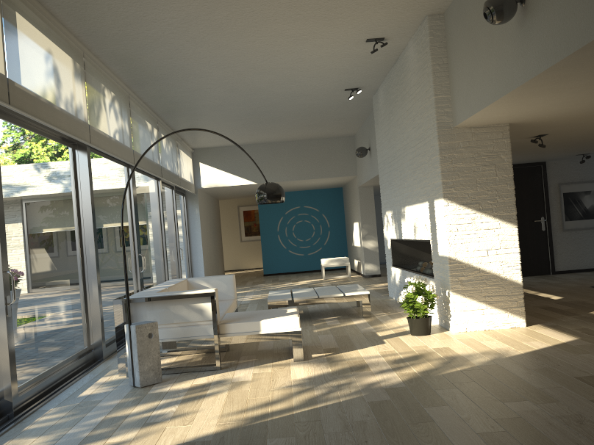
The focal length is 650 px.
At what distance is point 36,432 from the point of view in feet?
12.7

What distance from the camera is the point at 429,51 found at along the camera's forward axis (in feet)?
20.6

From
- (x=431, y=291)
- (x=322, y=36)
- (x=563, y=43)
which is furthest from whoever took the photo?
(x=322, y=36)

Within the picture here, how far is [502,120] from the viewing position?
20.0 ft

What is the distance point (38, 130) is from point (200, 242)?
864cm

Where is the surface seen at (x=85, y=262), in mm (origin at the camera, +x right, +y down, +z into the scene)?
(-2026, 384, 6201)

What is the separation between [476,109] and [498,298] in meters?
1.88

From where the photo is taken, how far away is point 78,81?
6035mm

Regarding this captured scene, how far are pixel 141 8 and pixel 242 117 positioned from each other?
535cm

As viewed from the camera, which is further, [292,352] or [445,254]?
[445,254]

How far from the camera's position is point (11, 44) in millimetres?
4512

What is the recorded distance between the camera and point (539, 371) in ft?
14.5

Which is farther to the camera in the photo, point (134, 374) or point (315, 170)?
point (315, 170)

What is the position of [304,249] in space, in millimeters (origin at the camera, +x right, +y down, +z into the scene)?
(203, 715, 17359)

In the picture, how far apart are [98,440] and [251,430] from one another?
87cm

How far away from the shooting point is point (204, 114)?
10.2 metres

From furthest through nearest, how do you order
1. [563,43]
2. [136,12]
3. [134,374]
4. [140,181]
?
1. [140,181]
2. [136,12]
3. [134,374]
4. [563,43]

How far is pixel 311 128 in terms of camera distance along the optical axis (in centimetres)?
1254

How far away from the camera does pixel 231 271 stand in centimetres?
2113

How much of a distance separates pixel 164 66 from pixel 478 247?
154 inches

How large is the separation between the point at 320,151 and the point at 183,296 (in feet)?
29.6

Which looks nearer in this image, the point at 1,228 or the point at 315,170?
the point at 1,228

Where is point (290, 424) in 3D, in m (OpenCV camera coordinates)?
(-0.04, 1.13, 3.64)
